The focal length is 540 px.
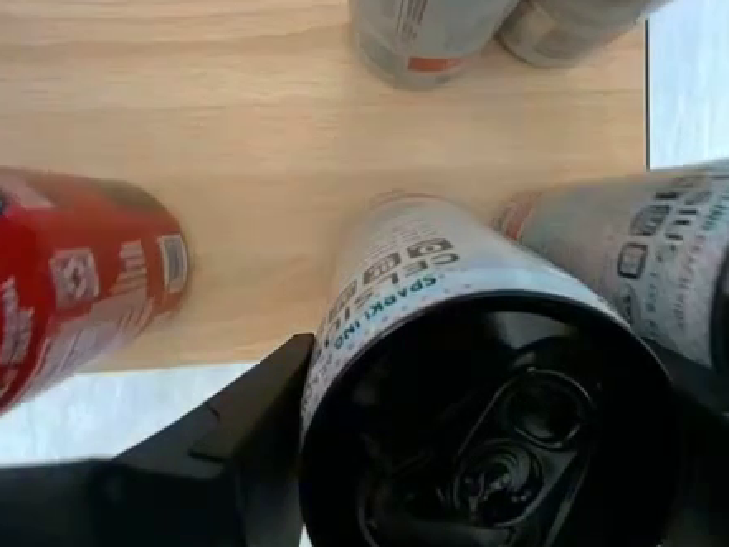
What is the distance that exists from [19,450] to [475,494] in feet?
0.961

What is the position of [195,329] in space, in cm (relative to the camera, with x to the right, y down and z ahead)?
(-7.0, 2.4, 23.3)

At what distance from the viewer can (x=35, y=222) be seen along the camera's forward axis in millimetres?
132

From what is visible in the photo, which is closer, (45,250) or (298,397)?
(298,397)

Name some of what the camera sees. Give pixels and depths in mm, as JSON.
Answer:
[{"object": "dark-topped pale can", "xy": [486, 418], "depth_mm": 73}]

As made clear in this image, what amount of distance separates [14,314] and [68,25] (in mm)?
155

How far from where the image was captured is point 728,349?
89 mm

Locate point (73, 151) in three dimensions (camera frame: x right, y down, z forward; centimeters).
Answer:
(-11.7, -4.9, 22.8)

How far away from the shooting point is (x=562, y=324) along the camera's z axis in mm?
71

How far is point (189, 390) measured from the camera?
0.284 metres

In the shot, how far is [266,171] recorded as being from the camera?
228mm

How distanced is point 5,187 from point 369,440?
4.38 inches

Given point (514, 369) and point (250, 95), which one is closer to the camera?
point (514, 369)

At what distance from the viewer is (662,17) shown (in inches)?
10.49

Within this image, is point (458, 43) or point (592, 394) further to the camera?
point (458, 43)

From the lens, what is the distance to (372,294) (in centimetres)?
8.7

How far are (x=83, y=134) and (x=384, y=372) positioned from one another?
0.205 meters

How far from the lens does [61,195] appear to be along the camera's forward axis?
15.3cm
